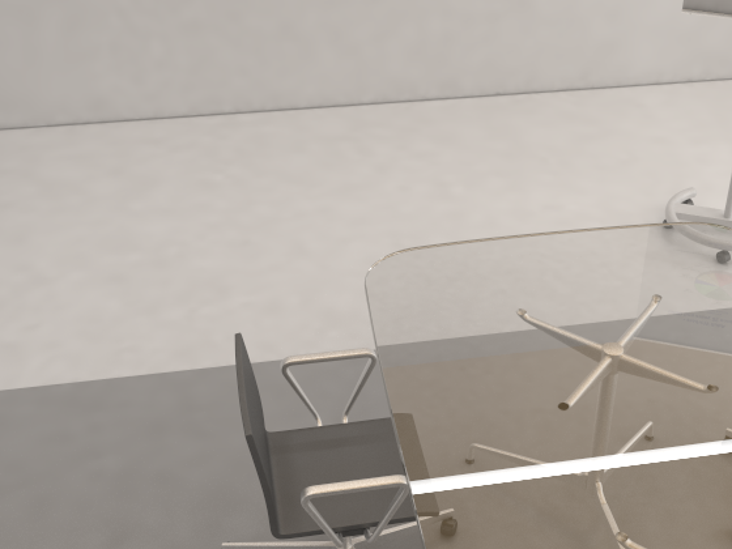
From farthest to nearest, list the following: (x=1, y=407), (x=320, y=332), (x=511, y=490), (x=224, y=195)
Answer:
(x=224, y=195) > (x=320, y=332) > (x=1, y=407) > (x=511, y=490)

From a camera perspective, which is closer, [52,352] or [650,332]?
[650,332]

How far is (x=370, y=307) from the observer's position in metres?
3.48

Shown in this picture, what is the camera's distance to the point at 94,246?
509 cm

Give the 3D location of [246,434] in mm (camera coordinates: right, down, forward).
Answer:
(-295, 397, 2915)

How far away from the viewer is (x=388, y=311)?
11.4ft

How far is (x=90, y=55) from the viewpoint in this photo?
19.2ft

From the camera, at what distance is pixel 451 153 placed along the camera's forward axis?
5.76 metres

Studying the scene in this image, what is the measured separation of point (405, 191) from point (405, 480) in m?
2.63

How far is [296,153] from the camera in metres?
5.77

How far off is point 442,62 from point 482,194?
3.43ft

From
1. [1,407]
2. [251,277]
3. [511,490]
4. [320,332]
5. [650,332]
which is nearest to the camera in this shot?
[511,490]

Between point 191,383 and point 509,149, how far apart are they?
7.39 ft

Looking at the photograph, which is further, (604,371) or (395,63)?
(395,63)

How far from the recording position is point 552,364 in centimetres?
325

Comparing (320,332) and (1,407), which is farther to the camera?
(320,332)

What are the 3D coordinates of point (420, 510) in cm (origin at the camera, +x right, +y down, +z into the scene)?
(13, 57, 280)

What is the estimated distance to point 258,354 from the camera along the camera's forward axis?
4459 mm

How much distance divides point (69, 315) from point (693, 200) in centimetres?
285

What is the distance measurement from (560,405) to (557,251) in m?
0.75

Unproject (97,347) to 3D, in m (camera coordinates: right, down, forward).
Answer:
(-1.02, 0.28, 4.51)

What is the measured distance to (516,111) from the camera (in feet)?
20.1

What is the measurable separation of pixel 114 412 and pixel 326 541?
1078 mm
